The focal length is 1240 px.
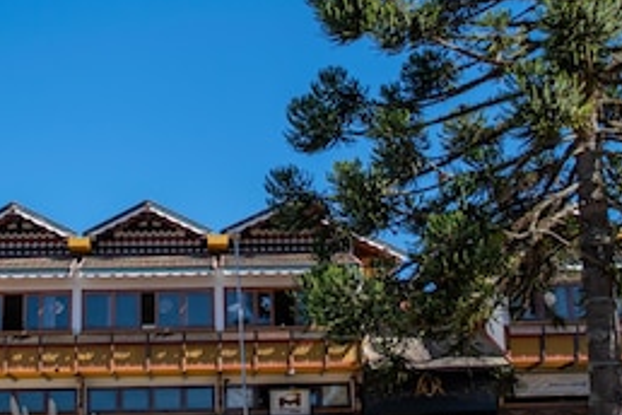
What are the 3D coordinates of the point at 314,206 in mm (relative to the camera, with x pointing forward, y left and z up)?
(27697, -73, 30)

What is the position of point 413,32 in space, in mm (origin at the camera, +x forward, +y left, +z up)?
(25370, -2083, 3567)

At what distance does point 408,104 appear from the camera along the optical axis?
1106 inches

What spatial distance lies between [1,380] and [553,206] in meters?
20.4

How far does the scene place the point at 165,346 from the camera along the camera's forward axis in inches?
1572

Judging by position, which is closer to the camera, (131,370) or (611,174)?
(611,174)

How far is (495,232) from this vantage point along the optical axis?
24.3 meters

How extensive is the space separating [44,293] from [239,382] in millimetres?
7072

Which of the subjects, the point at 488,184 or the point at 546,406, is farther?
the point at 546,406

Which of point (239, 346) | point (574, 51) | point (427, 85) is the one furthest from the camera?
point (239, 346)

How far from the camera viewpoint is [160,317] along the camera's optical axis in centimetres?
4108

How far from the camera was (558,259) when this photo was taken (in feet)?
94.1

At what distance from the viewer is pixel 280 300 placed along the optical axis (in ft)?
137

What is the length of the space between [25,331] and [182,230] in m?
6.22

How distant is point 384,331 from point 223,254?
1729 centimetres

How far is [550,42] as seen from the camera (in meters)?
23.9

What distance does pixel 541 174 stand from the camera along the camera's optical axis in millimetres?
28006

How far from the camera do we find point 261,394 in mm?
40809

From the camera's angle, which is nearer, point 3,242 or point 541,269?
point 541,269

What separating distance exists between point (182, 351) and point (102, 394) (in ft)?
10.4

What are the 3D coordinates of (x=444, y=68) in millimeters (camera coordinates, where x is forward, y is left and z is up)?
(28094, -3006, 3127)

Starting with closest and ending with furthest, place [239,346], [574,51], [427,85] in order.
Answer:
[574,51], [427,85], [239,346]

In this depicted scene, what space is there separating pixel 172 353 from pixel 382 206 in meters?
15.7
